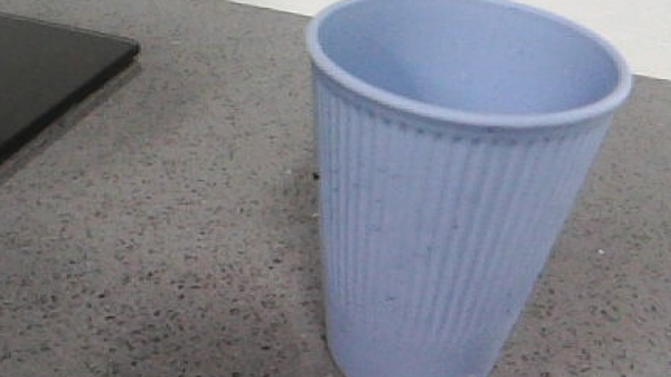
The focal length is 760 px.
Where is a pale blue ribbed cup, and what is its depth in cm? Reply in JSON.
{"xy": [410, 70], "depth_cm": 22.9}
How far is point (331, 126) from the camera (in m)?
0.18
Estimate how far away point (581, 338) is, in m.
0.27
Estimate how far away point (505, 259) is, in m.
0.19
